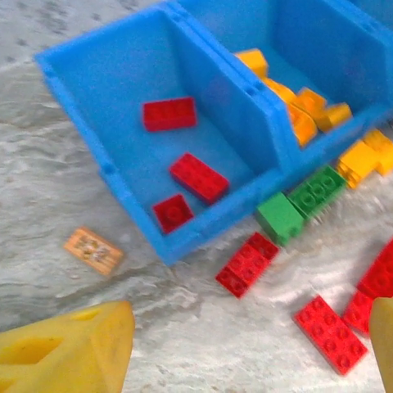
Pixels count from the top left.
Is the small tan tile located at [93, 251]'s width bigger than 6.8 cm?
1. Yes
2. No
2.
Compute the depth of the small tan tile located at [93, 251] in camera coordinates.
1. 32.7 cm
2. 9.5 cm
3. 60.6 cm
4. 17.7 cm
1.
